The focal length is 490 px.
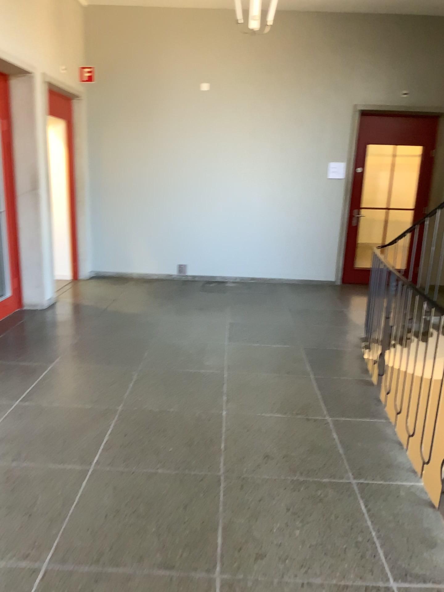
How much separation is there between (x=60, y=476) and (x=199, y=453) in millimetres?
732

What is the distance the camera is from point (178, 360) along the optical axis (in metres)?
4.01

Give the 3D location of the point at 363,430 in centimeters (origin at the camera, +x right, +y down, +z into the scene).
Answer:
(87, 87, 303)

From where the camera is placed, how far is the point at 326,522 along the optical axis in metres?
2.22

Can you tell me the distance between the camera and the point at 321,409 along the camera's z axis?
328 centimetres

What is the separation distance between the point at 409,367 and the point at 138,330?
98.9 inches

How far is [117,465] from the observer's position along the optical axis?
2.59m

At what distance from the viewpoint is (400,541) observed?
213cm

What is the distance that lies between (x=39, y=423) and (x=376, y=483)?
1.95 metres

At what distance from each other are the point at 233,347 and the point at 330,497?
2.07m

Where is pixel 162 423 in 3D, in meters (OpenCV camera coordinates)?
(-0.36, 0.82, 3.03)

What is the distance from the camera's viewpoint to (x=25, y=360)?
3859mm

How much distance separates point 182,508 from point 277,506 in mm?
445

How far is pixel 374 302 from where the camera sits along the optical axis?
139 inches

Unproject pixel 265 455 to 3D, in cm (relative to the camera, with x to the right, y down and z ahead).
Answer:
(25, 92, 273)

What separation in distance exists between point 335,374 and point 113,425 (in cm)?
178

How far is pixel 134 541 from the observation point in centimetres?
207

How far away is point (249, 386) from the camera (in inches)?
142
